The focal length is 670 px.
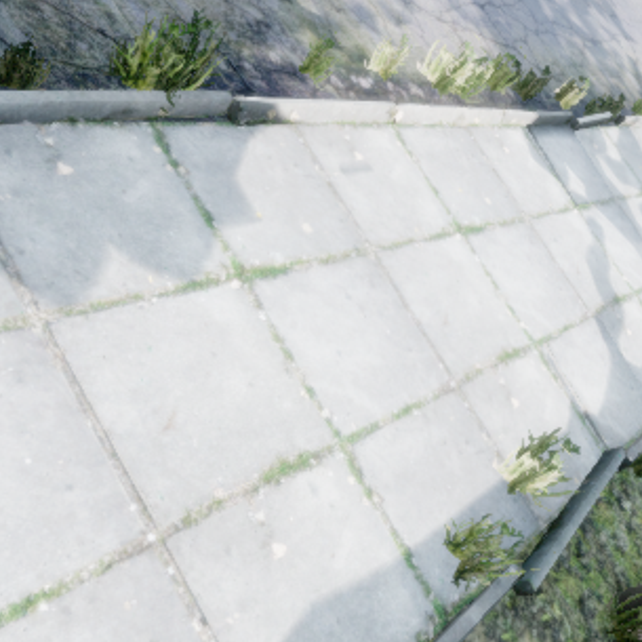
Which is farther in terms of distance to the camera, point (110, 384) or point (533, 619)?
point (533, 619)

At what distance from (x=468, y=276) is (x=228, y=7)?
2.44m

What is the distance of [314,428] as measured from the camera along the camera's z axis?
3.29 metres

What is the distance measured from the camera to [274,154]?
14.0ft

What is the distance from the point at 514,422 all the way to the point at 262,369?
1.74m

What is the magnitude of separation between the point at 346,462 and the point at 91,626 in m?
1.30

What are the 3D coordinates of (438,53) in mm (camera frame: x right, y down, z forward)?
(1148, -2495, 6311)

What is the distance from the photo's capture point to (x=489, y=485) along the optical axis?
371cm

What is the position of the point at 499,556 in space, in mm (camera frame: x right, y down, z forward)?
(888, 1161, 3158)

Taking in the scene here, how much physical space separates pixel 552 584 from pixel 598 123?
19.7 ft

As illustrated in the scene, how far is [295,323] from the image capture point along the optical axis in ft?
11.9

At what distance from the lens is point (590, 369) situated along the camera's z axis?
4821 mm

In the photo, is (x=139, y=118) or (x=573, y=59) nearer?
(x=139, y=118)

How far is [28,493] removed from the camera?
257 centimetres

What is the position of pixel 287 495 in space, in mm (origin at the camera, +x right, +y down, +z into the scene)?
(-125, 787, 3058)

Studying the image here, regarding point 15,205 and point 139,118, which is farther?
point 139,118

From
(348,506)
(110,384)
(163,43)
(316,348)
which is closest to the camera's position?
(110,384)

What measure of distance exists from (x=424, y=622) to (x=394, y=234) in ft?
8.00

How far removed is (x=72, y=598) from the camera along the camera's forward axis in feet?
8.05

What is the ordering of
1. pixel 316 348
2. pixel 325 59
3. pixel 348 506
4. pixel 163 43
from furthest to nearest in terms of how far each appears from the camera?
pixel 325 59 → pixel 163 43 → pixel 316 348 → pixel 348 506

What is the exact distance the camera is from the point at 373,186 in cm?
464

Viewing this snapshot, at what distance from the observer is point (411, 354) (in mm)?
3956

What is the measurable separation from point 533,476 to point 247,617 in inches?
68.7
